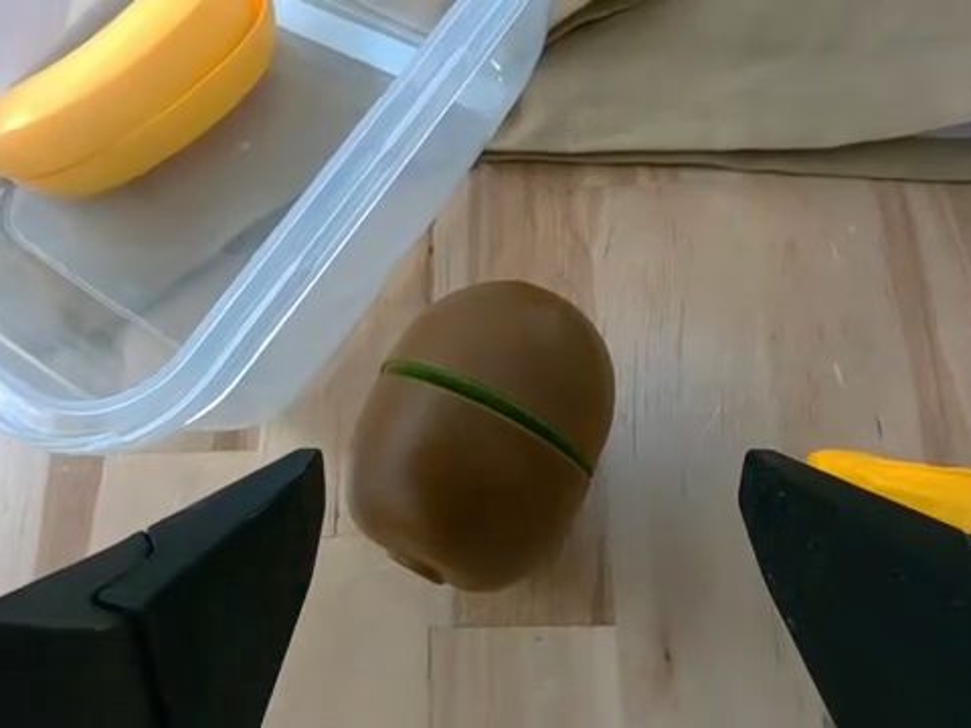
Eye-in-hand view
Q1. 0.067 m wide hole, the brown kiwi pass or not
(yes/no)
A1. yes

Q2. If I'm looking through this camera, how far away is the yellow banana (metres)? Just the number.
A2. 0.176

Q3. Guess how far the brown kiwi is from the lens. (Unit: metres) Just the number.
A3. 0.124

